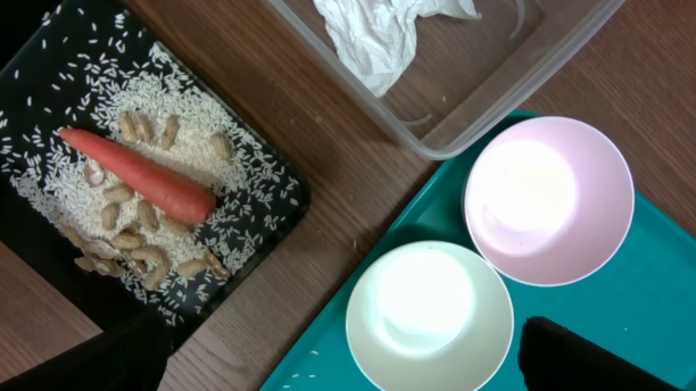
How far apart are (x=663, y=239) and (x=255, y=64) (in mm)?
364

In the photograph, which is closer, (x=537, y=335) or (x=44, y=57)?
(x=537, y=335)

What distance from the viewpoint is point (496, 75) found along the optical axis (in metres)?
0.29

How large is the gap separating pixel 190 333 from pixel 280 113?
0.20 metres

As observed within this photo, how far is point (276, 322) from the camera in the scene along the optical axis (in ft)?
1.02

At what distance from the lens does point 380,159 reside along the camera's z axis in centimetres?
30.2

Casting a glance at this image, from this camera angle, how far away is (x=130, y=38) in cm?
29.1

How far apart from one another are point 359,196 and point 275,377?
167 mm

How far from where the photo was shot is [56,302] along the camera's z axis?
308 millimetres

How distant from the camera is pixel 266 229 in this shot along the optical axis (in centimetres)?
30.1

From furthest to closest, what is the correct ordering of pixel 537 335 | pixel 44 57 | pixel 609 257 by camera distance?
1. pixel 44 57
2. pixel 609 257
3. pixel 537 335

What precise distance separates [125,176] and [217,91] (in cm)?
9.7

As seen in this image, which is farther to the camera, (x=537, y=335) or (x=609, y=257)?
(x=609, y=257)

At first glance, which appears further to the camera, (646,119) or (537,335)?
(646,119)

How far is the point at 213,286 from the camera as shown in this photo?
0.999ft

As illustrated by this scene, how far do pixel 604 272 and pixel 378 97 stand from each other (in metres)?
0.24

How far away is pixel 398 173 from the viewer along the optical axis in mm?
303

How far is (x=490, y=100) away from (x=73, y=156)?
321 millimetres

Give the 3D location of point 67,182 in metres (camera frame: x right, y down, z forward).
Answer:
(-0.227, -0.011, 0.295)

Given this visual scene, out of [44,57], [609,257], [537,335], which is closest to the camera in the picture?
[537,335]

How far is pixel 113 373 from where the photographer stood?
73mm

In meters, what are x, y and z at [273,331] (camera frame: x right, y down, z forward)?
(-0.063, 0.115, 0.310)

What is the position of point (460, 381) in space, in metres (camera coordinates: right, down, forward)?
(0.081, 0.134, 0.264)
